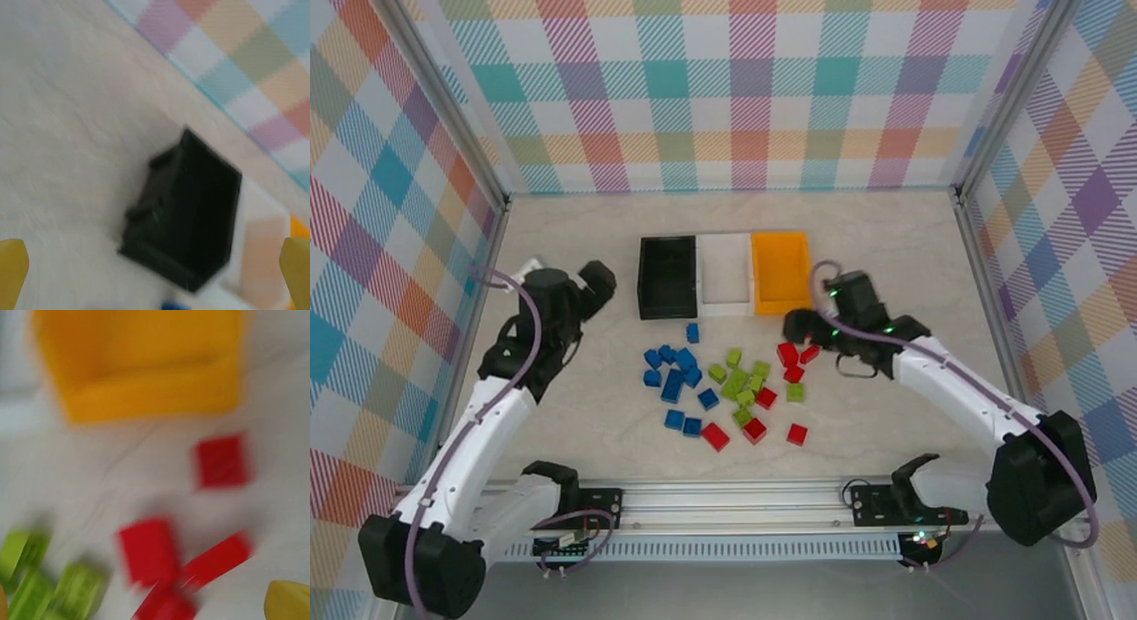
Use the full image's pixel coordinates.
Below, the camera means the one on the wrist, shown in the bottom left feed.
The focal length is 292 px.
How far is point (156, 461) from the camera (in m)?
0.221
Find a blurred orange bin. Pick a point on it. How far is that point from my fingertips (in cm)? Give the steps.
Where the fingertips would meet: at (134, 597), depth ≈ 9.3 cm
Blurred orange bin: at (148, 391), depth ≈ 18.7 cm
Forward = object depth - fingertip depth = 18.7 - 9.3 = 9.4 cm
Right of the fingertips ≈ 1.0 cm
Down from the fingertips ≈ -9.7 cm
Total distance = sqrt(forward^2 + right^2 + down^2) = sqrt(9.4^2 + 1.0^2 + (-9.7)^2) = 13.5 cm
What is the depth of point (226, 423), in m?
0.204
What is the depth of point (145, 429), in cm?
22.8
